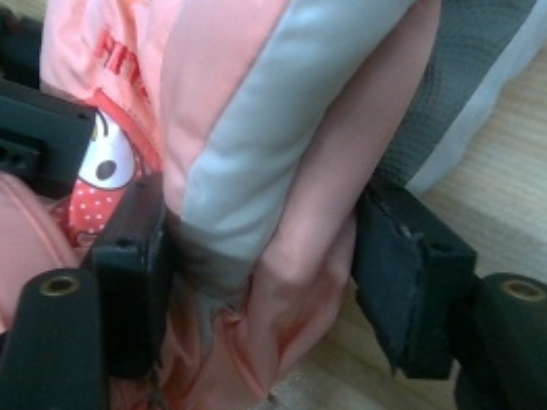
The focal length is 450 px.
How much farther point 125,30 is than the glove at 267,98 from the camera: 3.0 cm.
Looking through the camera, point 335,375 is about 11.9 cm away.
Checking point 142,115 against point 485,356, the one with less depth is point 485,356.
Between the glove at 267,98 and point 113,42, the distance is 5.0 cm.
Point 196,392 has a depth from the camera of 8.6 cm.
